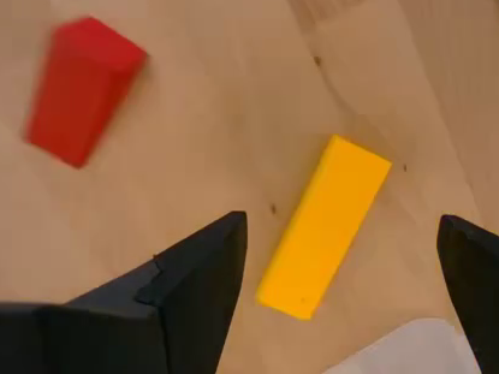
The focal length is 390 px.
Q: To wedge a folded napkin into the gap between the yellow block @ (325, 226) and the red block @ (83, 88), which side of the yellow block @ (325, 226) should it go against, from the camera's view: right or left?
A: Left.
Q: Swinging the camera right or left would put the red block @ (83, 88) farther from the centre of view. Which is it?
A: Right.
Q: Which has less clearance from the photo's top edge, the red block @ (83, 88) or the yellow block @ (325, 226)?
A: The red block.
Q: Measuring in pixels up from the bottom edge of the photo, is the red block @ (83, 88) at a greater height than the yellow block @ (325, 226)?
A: Yes.
